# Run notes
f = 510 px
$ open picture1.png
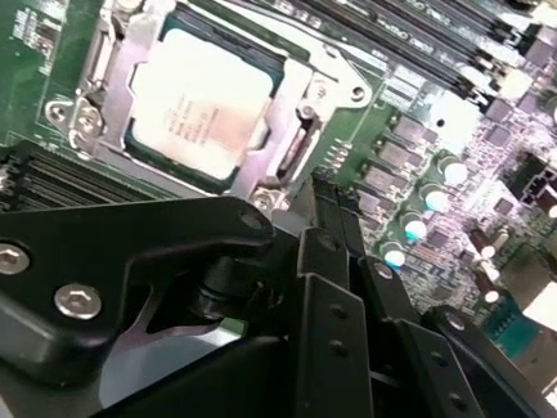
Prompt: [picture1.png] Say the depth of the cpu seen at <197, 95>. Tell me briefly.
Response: Close to 17.7 centimetres.

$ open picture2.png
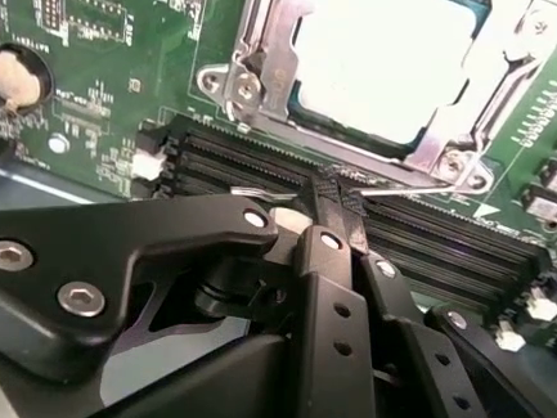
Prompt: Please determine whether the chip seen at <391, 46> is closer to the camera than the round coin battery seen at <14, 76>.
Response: Yes.

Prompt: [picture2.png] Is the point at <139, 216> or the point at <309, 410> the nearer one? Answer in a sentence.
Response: The point at <309, 410> sits closer.

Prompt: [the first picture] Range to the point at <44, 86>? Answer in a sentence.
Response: Its depth is about 18.7 centimetres.

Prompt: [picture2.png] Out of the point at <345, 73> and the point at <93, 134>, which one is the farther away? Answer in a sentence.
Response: It's the point at <93, 134>.

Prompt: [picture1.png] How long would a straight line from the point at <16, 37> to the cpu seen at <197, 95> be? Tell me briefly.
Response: Best guess: 6.6 centimetres.

